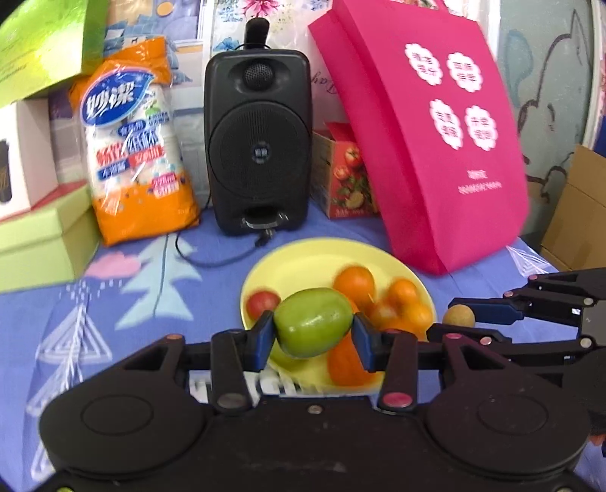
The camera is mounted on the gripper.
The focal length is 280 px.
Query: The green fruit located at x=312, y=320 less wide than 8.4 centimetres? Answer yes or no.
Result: Yes.
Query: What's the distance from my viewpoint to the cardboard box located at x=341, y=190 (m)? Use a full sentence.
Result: The z-distance from the camera to the cardboard box located at x=341, y=190 is 0.378 metres.
